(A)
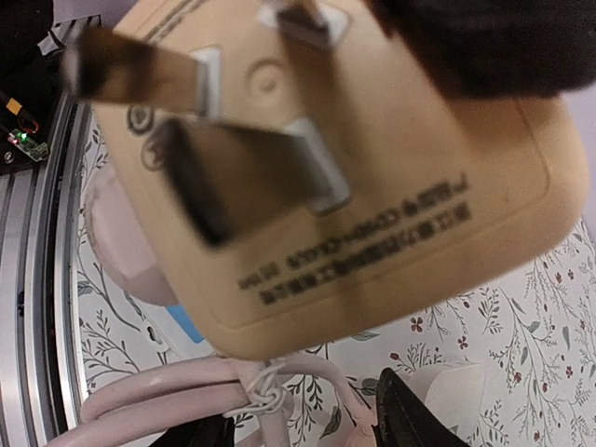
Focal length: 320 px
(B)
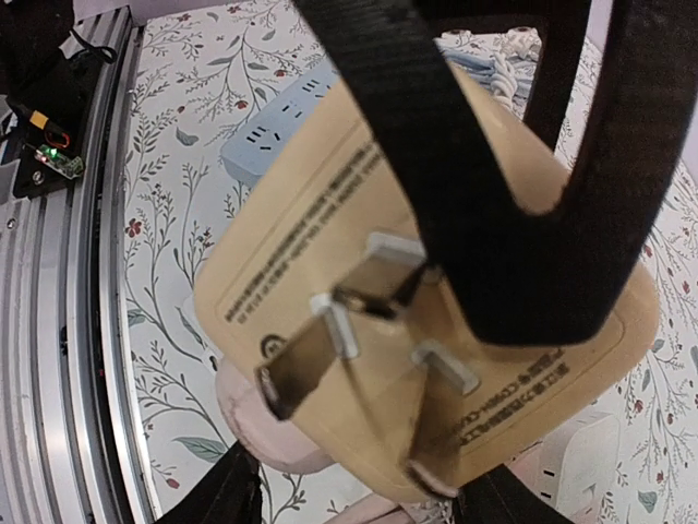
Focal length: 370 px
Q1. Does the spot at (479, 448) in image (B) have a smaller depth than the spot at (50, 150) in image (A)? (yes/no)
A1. Yes

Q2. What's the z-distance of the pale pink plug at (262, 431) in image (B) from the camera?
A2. Around 6.3cm

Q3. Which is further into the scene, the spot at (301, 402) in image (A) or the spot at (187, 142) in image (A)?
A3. The spot at (301, 402) in image (A)

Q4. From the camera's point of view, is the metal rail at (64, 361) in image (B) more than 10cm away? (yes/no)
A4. Yes

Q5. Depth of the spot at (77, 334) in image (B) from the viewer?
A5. Around 20.9cm

